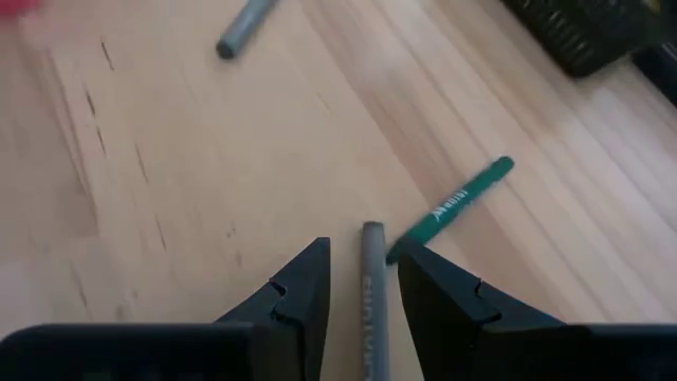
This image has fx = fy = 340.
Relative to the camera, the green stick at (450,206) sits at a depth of 140 mm.
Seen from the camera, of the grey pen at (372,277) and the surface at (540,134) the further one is the surface at (540,134).
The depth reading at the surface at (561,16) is 223 mm.
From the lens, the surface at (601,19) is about 205 mm away.
